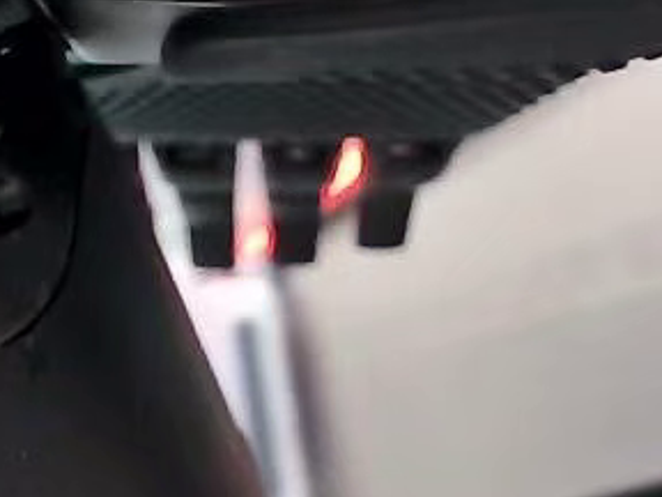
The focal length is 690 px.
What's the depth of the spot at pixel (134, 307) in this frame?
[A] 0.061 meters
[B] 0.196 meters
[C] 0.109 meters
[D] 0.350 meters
[A]
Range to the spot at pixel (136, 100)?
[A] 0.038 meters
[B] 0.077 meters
[B]
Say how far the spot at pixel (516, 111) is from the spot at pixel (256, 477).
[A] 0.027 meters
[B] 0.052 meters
[B]
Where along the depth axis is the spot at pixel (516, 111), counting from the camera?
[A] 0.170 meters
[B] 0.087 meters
[B]
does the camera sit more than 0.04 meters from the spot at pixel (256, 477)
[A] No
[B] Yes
[B]
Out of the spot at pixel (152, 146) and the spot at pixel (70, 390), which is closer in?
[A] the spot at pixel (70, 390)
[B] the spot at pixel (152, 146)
[A]
